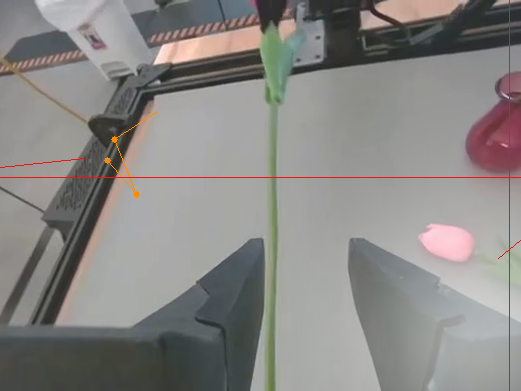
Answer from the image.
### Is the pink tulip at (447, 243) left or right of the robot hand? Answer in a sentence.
Relative to the gripper, the pink tulip at (447, 243) is on the right.

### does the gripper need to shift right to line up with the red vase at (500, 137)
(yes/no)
Yes.

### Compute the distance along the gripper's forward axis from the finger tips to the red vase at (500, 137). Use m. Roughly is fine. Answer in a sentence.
Ignoring sideways offset, the red vase at (500, 137) is ahead of the fingertips along the gripper's axis by 0.26m.

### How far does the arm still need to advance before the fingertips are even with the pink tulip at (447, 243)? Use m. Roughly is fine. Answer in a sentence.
Looking down the gripper's axis, the fingertips are behind the pink tulip at (447, 243) by 0.20m.

